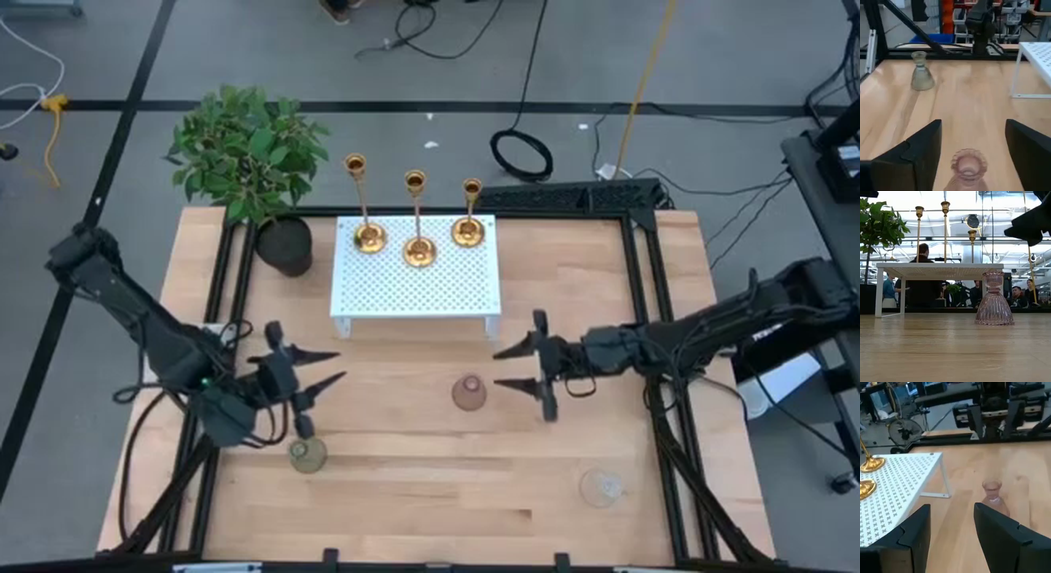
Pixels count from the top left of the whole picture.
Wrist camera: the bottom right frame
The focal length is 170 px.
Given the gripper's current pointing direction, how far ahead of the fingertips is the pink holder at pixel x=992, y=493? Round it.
Approximately 21cm
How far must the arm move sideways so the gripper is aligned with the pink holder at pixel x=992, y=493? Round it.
Right 10cm
